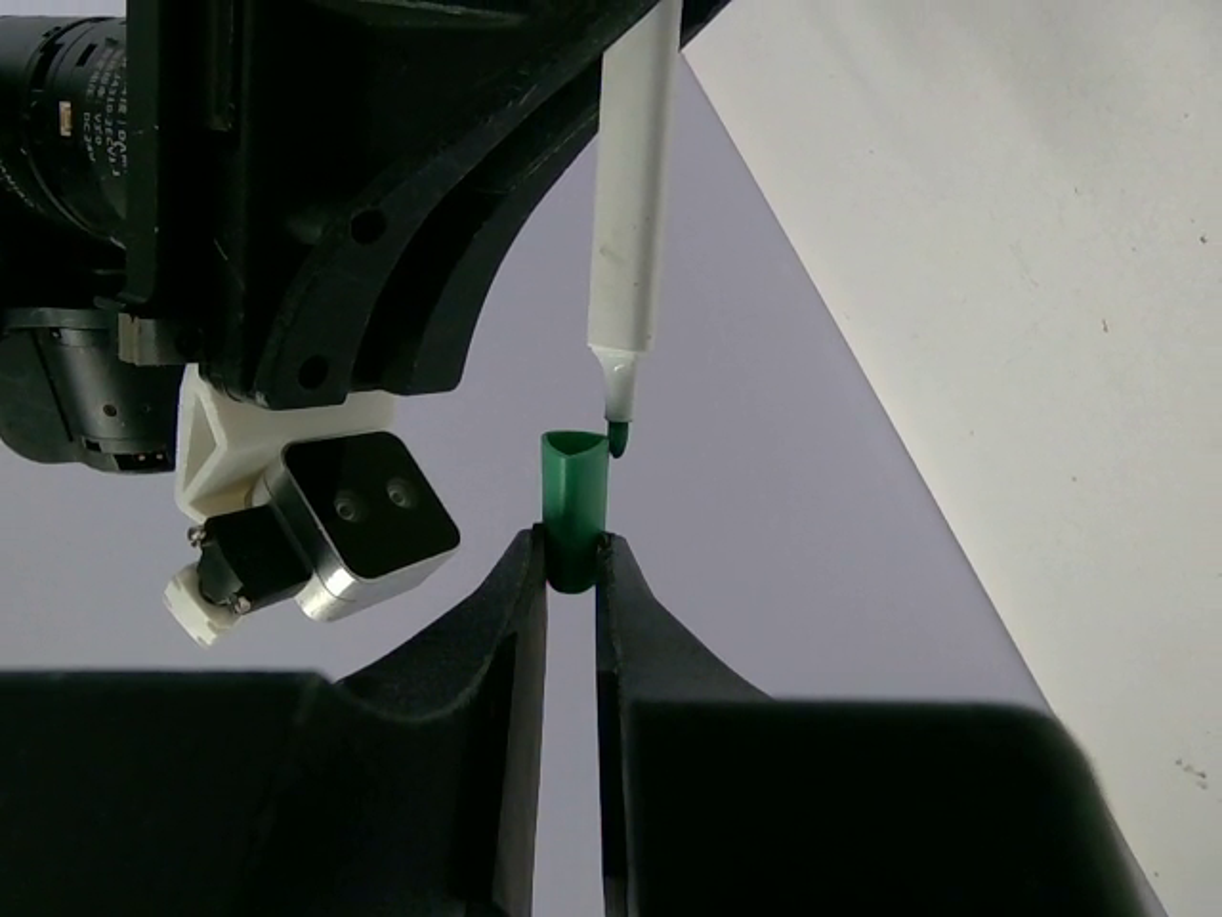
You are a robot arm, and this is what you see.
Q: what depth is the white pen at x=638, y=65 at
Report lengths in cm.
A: 11.9 centimeters
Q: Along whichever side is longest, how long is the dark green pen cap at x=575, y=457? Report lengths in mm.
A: 31 millimeters
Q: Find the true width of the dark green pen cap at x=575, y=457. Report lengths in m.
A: 0.012 meters
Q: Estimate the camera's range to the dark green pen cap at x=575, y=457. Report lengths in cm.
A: 13.2 centimeters
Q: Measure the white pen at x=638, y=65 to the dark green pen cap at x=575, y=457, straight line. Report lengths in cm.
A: 6.5 centimeters
